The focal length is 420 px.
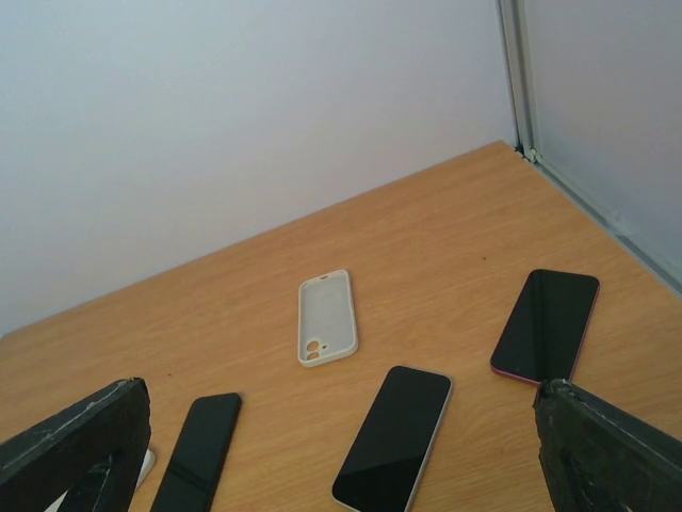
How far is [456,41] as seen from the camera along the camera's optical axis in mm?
639

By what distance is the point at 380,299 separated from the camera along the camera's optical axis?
0.542 m

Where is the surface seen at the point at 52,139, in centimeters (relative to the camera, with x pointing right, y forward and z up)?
(-45.7, 66.4, 18.2)

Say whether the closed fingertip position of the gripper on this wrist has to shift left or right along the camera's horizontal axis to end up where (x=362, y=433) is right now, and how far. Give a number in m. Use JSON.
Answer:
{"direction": "right", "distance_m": 0.023}

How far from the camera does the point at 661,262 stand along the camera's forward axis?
0.458 metres

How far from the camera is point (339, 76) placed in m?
0.654

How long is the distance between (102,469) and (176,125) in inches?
26.63

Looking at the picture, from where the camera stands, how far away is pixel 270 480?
1.331ft

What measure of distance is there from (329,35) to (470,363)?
19.54 inches

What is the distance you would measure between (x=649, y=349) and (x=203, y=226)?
694 mm

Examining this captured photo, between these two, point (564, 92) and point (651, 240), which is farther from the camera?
point (564, 92)

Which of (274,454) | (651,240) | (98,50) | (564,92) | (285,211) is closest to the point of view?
(274,454)

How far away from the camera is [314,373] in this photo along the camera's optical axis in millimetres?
487

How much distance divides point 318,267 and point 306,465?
1.007 feet

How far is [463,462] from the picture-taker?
35.3 centimetres

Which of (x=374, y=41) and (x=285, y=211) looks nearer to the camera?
(x=374, y=41)

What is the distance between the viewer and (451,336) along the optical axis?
0.456 m

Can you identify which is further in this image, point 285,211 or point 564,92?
point 285,211

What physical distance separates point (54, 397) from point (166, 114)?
0.476m

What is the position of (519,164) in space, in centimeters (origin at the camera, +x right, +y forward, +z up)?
(28.7, 65.9, 13.9)

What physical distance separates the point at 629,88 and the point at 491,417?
14.03 inches

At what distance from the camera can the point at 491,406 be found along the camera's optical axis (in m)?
0.380

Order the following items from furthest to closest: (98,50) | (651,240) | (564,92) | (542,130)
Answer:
(542,130) → (98,50) → (564,92) → (651,240)

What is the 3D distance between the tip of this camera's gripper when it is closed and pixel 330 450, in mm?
349

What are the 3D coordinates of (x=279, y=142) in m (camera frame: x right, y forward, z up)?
(-0.098, 0.708, 0.187)

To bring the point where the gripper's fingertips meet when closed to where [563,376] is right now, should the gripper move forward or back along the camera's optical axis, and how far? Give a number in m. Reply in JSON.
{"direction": "forward", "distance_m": 0.274}

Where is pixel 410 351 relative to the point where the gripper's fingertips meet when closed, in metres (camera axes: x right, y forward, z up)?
(0.079, 0.366, -0.074)
